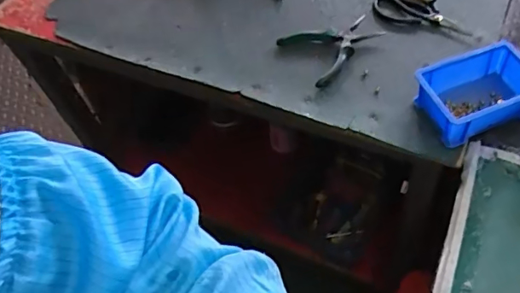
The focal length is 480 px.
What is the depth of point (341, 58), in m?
0.72
